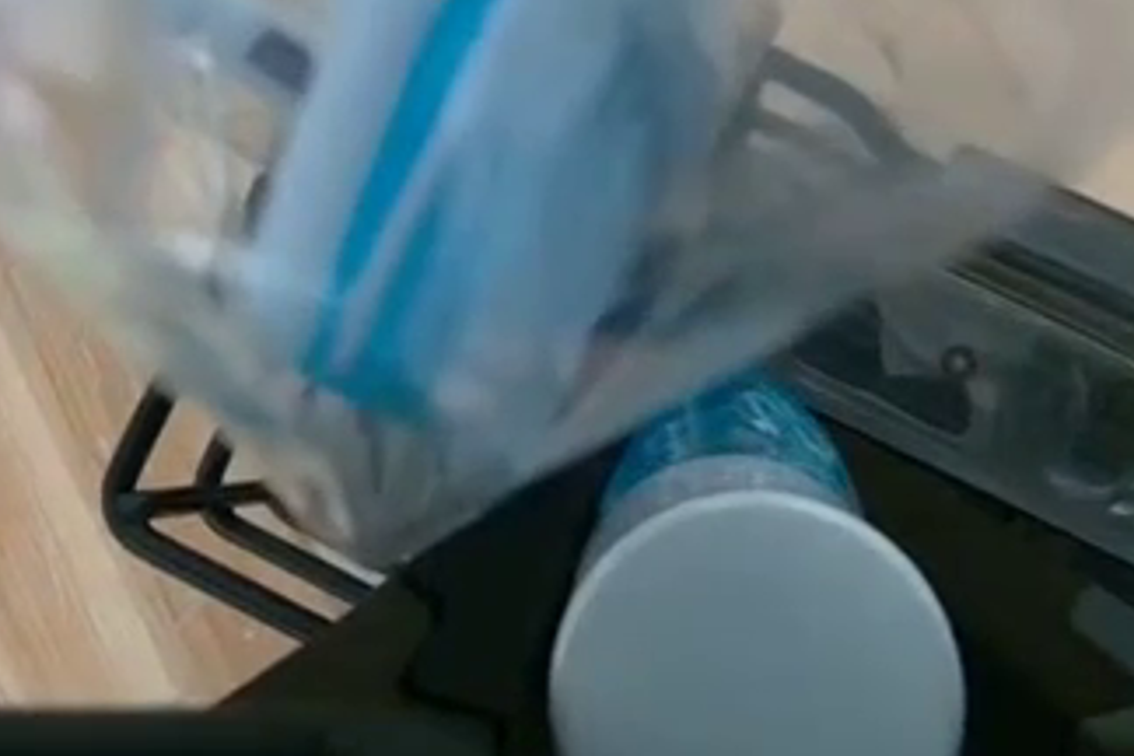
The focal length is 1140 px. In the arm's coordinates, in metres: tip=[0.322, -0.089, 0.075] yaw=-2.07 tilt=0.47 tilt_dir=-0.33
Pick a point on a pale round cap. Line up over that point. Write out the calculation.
Pale round cap: at (754, 663)
Going straight down, the gripper lands at: (706, 480)
Gap right in the image: about 0.003 m
Gap up in the image: about -0.008 m
Image right, in the arm's axes = (cos(yaw), sin(yaw)) = (cos(-2.07), sin(-2.07)) = (-0.479, -0.878)
Image up, in the arm's axes = (-sin(yaw), cos(yaw)) = (0.878, -0.479)
Move = gap right * image right + gap up * image up = 0.003 * (-0.479, -0.878) + (-0.008) * (0.878, -0.479) = (-0.008, 0.001) m
Target = tip + move = (0.322, -0.089) + (-0.008, 0.001) = (0.314, -0.088) m
Distance to move = sqrt((-0.008)^2 + 0.001^2) = 0.008 m
Already lined up (within 0.02 m)? 0.008 < 0.02, so yes
